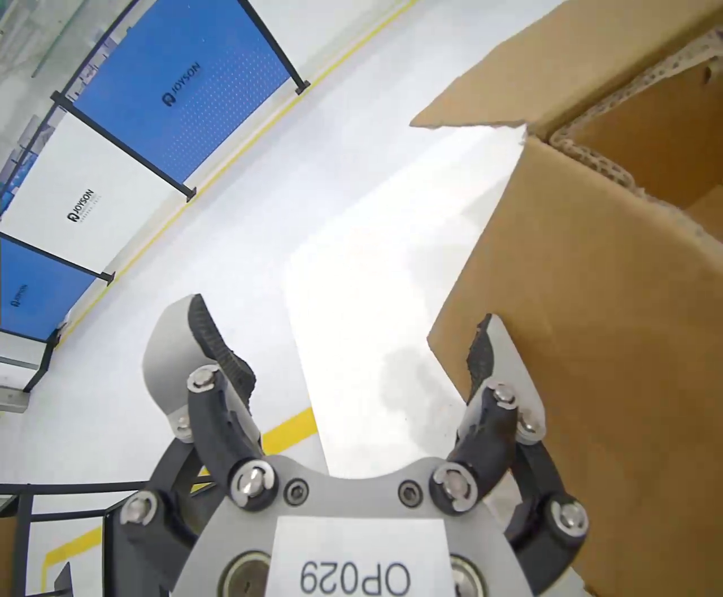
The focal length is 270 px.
depth reading for the point at 200,55: 185 cm
the point at 98,106 depth estimate: 185 cm
viewer distance to the point at 289,465: 7 cm
estimated depth of the point at 290,152: 190 cm
3D dist the point at 98,106 to the point at 290,152: 154 cm
